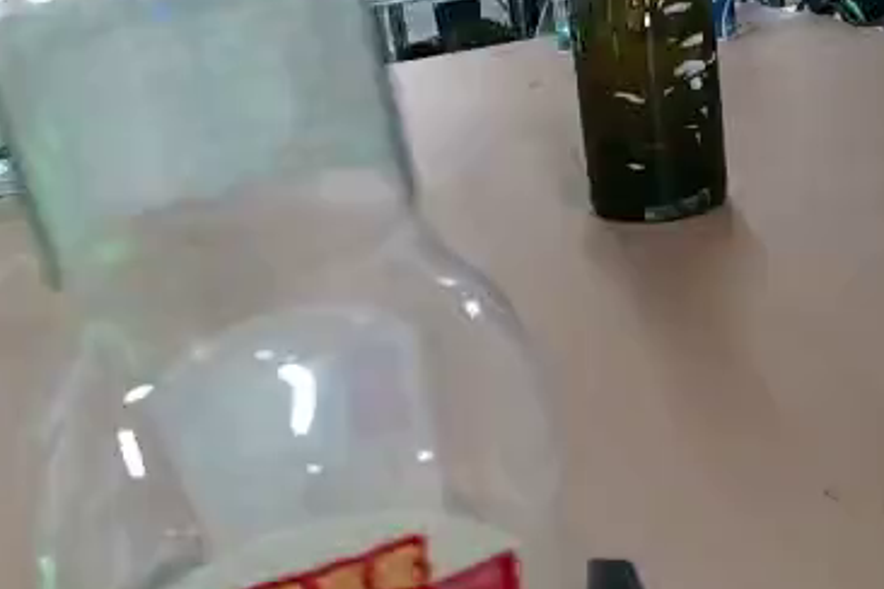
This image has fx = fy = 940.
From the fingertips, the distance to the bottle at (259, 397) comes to 7 centimeters.
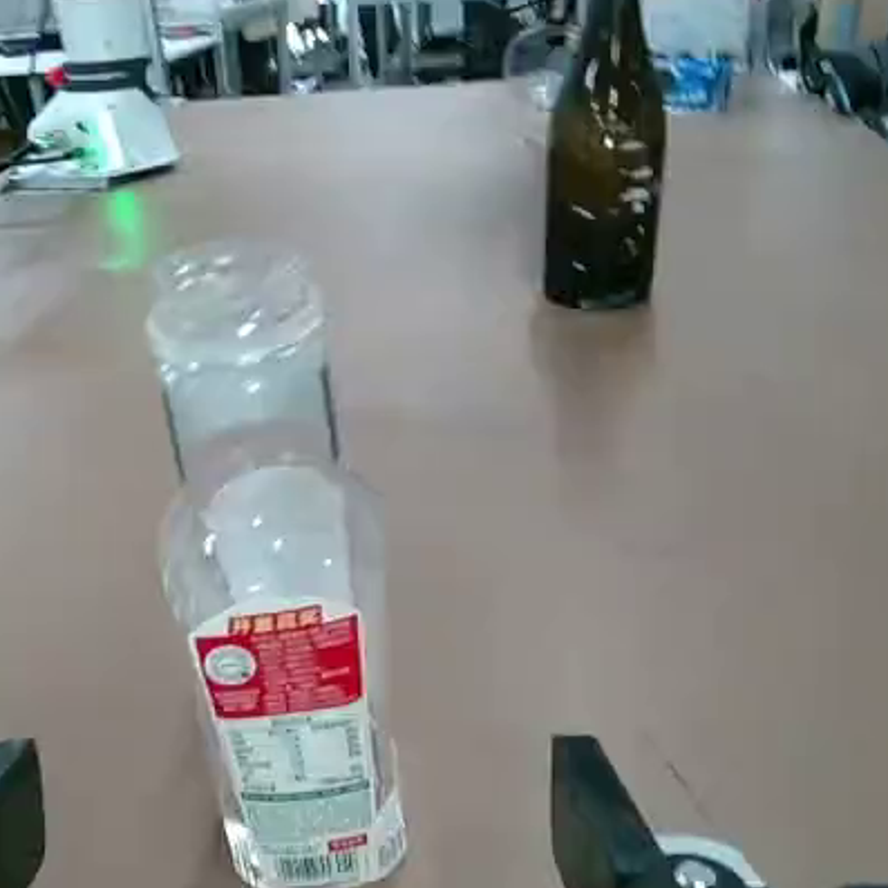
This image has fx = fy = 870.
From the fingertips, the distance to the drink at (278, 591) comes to 6 centimeters.
